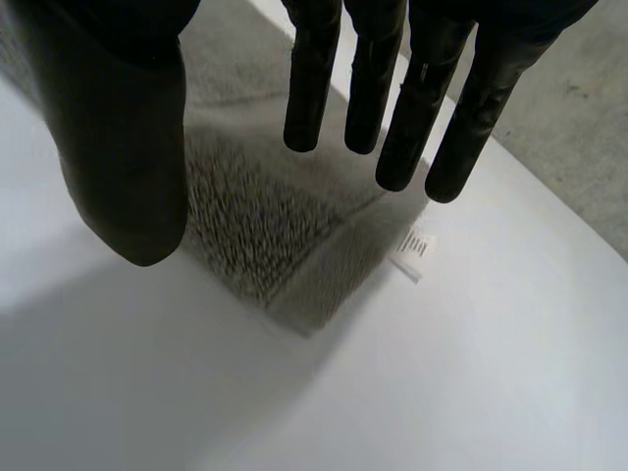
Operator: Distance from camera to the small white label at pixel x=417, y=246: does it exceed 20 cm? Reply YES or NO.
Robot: YES.
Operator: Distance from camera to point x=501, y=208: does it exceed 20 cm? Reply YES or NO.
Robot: YES.
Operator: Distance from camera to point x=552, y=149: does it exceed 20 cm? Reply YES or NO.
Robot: YES.
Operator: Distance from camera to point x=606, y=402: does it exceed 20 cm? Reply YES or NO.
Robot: YES.
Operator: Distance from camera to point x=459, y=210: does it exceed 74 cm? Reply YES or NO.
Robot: NO.
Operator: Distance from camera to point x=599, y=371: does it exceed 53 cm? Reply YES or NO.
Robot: NO.
